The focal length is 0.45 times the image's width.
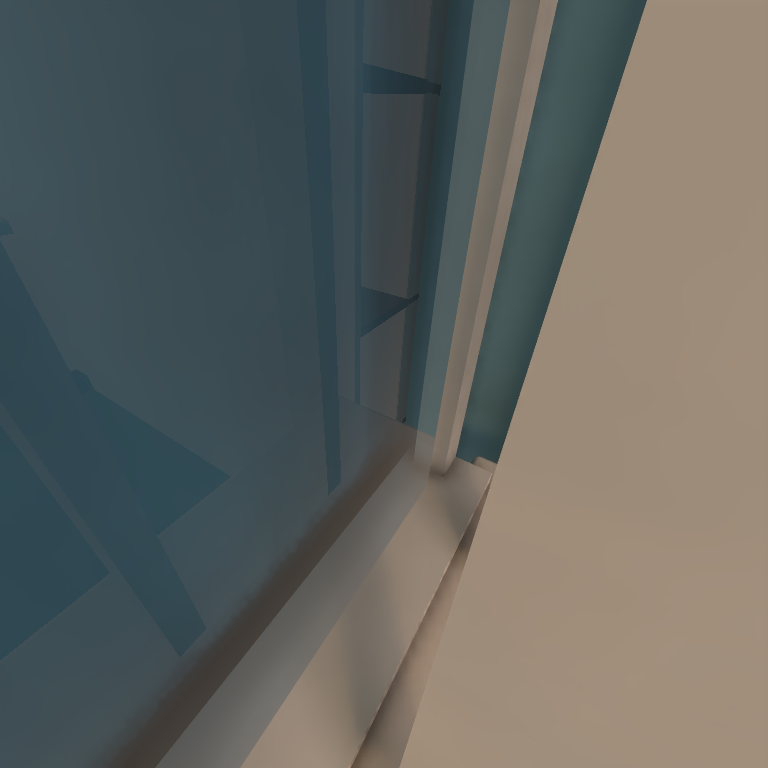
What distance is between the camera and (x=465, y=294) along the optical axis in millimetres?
395

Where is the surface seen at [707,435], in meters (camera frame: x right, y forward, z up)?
(0.019, 0.021, -0.003)

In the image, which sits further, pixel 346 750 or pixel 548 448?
pixel 346 750

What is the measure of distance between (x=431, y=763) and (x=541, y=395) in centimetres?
10.0

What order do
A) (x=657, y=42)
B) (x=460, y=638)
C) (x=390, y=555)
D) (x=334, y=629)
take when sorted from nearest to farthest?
(x=657, y=42)
(x=460, y=638)
(x=334, y=629)
(x=390, y=555)

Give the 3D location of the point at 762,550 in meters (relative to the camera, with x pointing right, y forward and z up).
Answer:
(0.024, 0.023, -0.010)

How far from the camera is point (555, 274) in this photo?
751 mm

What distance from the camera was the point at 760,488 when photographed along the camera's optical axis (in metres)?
0.021

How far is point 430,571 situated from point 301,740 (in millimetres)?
192

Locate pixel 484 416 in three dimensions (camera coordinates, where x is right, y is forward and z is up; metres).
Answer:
(0.276, 1.013, -0.089)

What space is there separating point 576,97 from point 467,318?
19.76 inches

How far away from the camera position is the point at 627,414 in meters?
0.023

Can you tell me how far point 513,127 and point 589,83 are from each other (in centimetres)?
45.5

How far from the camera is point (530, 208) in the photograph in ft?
2.358

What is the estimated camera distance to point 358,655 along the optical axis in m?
0.362

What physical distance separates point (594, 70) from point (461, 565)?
0.770 metres

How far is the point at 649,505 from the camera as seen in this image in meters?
0.025

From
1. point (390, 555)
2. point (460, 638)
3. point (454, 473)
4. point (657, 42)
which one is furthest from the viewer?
point (454, 473)

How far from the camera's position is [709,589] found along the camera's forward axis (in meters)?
0.026

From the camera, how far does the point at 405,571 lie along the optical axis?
0.432 meters

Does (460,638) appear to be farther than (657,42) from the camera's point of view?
Yes

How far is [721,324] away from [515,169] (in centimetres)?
39.6

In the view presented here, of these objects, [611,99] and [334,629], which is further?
[611,99]
